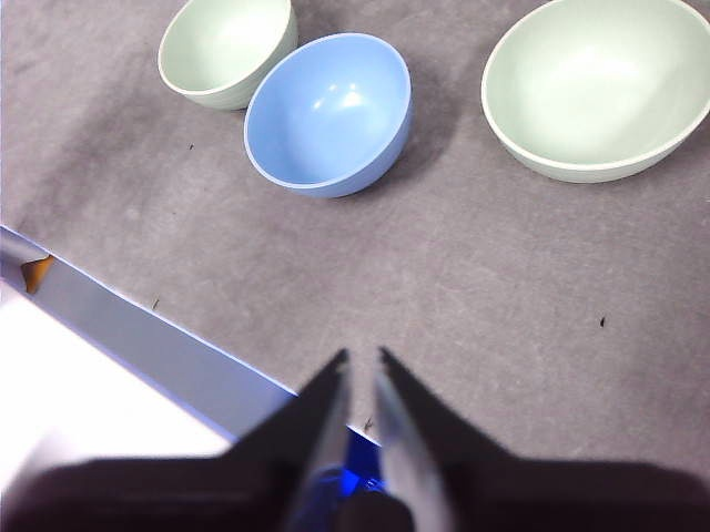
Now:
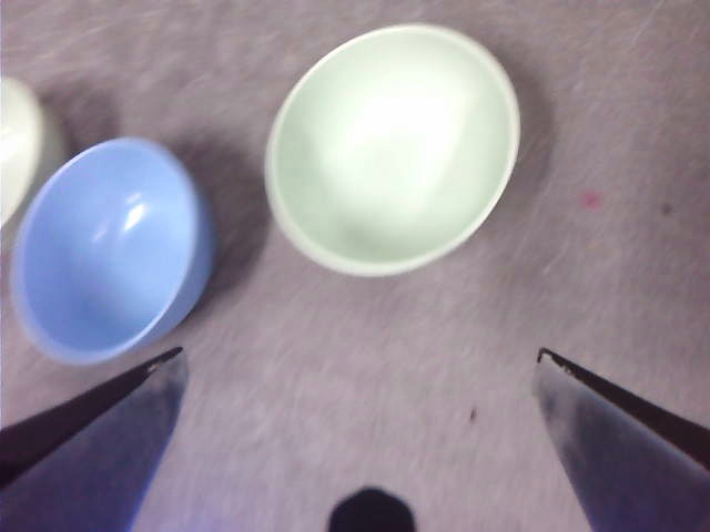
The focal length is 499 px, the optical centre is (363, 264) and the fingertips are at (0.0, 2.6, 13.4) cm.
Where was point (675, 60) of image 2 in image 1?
out of view
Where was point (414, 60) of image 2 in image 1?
[629, 22]
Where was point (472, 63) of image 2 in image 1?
[686, 30]
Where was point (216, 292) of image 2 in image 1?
[393, 179]
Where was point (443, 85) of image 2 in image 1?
[647, 49]
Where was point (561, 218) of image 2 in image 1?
out of view
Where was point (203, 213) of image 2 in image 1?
[413, 104]
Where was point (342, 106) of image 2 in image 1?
[550, 49]
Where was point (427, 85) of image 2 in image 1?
[632, 48]
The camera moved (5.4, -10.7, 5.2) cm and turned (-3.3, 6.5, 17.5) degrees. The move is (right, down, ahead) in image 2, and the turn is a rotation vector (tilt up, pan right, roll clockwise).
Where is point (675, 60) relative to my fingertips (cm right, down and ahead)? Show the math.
In image 1: out of view, so can't triangulate
Estimated depth ~ 28.1 cm
Right of the camera = (x - centre x) * depth / focal length = (675 - 363) * 28.1 / 499 = 17.6 cm
Down from the camera = (y - centre y) * depth / focal length = (60 - 264) * 28.1 / 499 = -11.5 cm
Offset = (right, down, depth) - fingertips = (17.6, -11.5, 28.1) - (0.0, 2.6, 13.4) = (17.6, -14.1, 14.7) cm
Between the fingers? no
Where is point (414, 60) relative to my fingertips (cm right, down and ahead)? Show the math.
In image 1: (629, 22)
Lens distortion: small
Corrected for the turn = (629, 22) rotated by (3.3, -6.5, -17.5) degrees = (482, -63)
Shift in y = -63 - 60 = -123 px
Pixels from centre = -63 - 264 = -327 px
Depth = (focal length * move down - pixels from centre * move ahead) / shift = (499 * (-10.7) - (-327) * 5.2) / (-123) = (-5339.3 - (-1700.4)) / (-123) = -3638.9 / (-123) = 29.6 cm
Right of the camera = (x - centre x) * depth / focal length = (414 - 363) * 29.6 / 499 = 3.0 cm
Down from the camera = (y - centre y) * depth / focal length = (60 - 264) * 29.6 / 499 = -12.1 cm
Offset = (right, down, depth) - fingertips = (3.0, -12.1, 29.6) - (0.0, 2.6, 13.4) = (3.0, -14.7, 16.2) cm
Between the fingers? no
